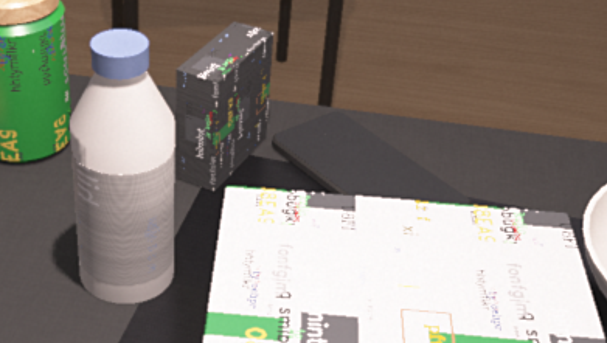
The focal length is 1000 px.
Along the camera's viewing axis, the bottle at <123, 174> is 52.7 cm out.
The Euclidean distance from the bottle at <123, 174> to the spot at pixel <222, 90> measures 13.1 cm.
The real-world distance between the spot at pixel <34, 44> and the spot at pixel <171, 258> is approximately 17.0 cm.
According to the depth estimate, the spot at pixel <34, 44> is 63.5 cm from the camera.
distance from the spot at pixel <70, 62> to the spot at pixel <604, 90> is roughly 122.0 cm
